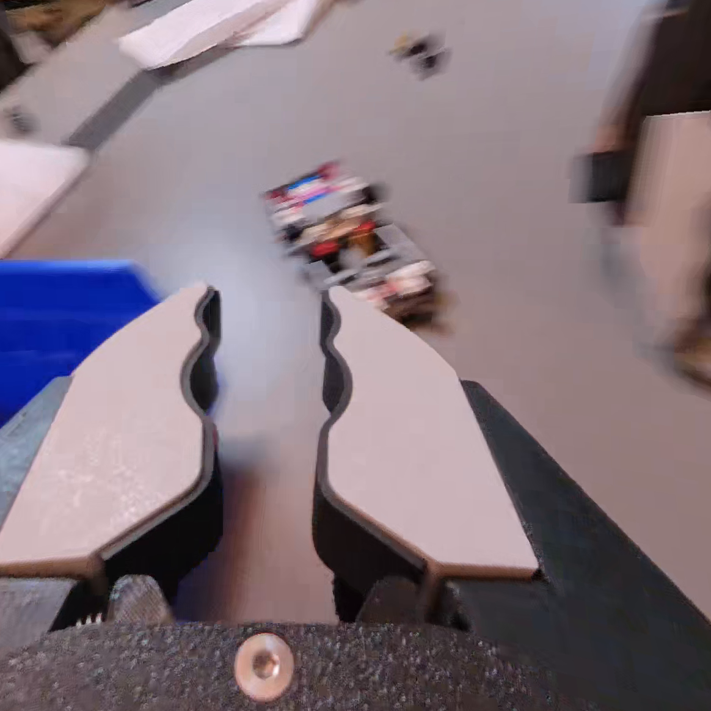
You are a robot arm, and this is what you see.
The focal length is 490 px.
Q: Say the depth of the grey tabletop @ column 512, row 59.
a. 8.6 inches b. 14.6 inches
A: b.
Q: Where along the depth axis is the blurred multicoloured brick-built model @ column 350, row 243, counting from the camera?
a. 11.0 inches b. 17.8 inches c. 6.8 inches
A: a.
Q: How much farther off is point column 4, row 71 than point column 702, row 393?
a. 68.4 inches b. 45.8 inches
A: a.
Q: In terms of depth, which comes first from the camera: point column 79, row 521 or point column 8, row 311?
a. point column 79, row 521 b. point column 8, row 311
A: a.
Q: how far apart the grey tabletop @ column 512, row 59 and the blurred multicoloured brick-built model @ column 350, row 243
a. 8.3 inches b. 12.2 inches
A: a.
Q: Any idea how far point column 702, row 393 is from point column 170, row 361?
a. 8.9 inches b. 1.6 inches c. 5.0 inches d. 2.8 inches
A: a.
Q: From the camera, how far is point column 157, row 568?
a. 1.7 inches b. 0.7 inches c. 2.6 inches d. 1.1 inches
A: c.
